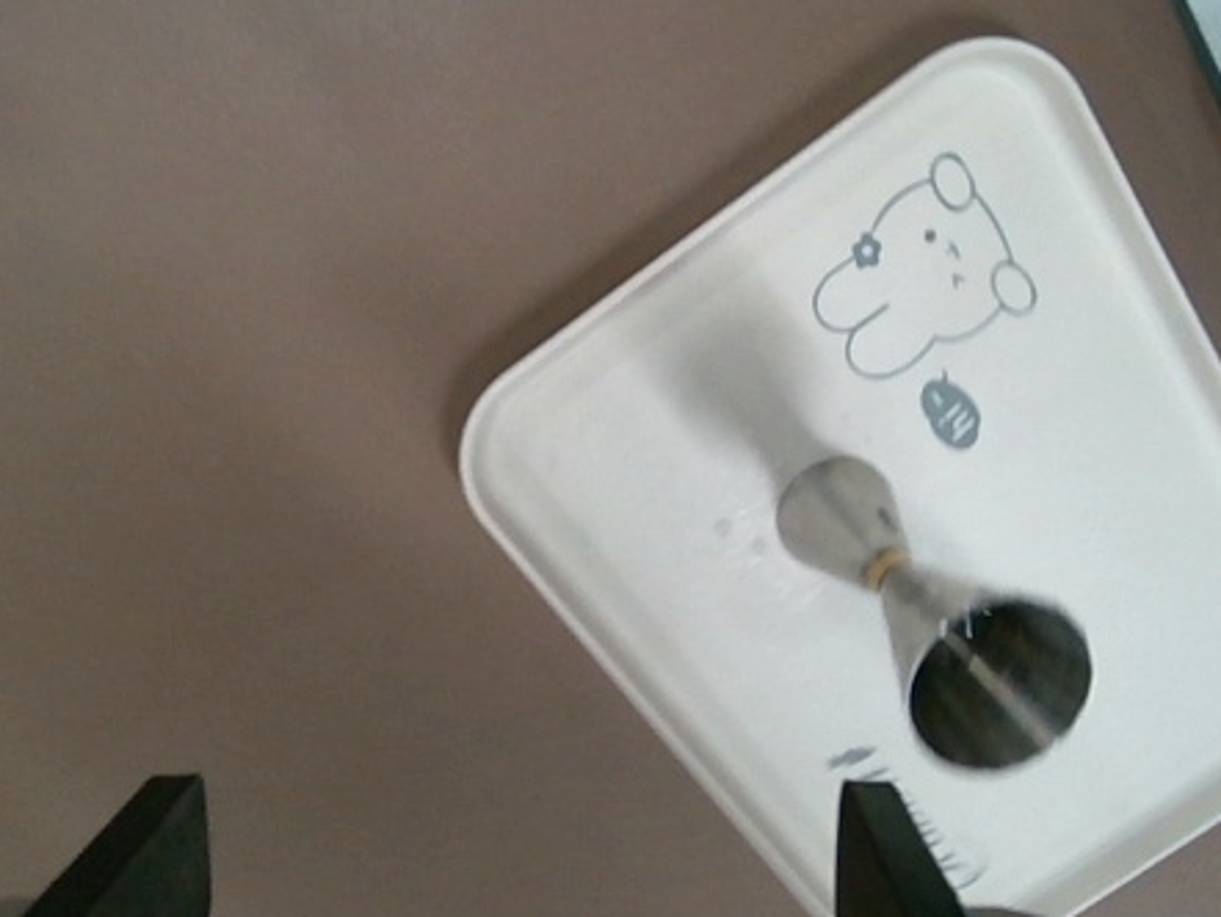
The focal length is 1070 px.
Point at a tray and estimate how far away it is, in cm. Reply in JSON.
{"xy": [1133, 349], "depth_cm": 35.2}
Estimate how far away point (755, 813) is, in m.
0.39
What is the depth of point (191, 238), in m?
0.31
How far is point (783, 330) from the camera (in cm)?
33.6
